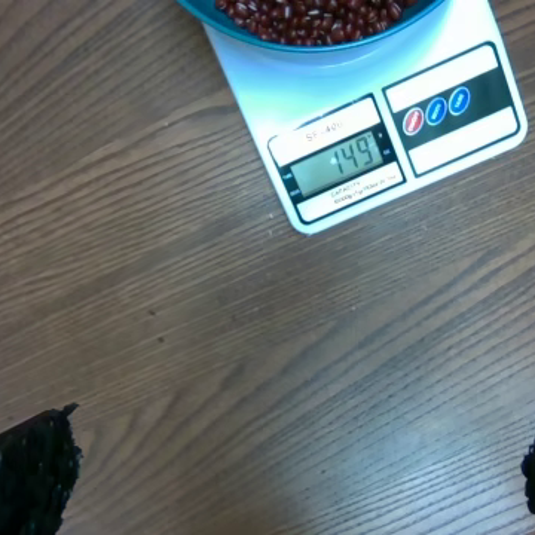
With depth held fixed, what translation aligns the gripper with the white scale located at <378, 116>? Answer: right 0.039 metres; up 0.028 metres
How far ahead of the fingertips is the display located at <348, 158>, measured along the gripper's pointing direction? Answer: 0.218 metres
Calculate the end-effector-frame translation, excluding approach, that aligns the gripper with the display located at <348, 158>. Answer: right 0.022 metres; up 0.004 metres
